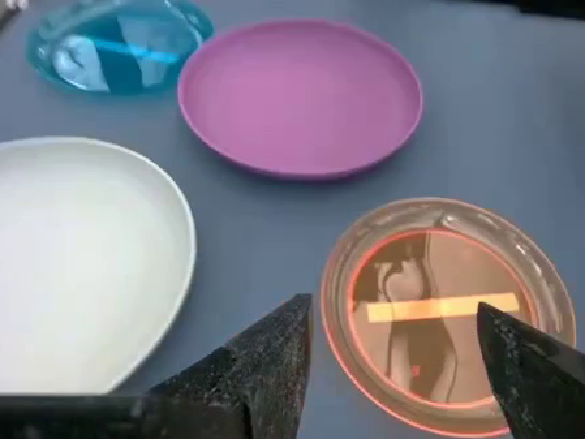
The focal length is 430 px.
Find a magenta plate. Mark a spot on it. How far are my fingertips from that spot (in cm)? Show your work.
Where the fingertips would meet: pixel (389, 311), depth ~ 10.9 cm
Magenta plate: pixel (301, 90), depth ~ 36.1 cm
Ahead = object depth - fingertip depth = 36.1 - 10.9 = 25.2 cm
Right of the fingertips ~ -5.0 cm
Down from the fingertips ~ -14.5 cm
Total distance = sqrt(ahead**2 + right**2 + down**2) = sqrt(25.2**2 + (-5.0)**2 + (-14.5)**2) = 29.5 cm
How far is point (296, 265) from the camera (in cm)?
27.2
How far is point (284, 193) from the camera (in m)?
0.30
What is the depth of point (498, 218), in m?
0.30
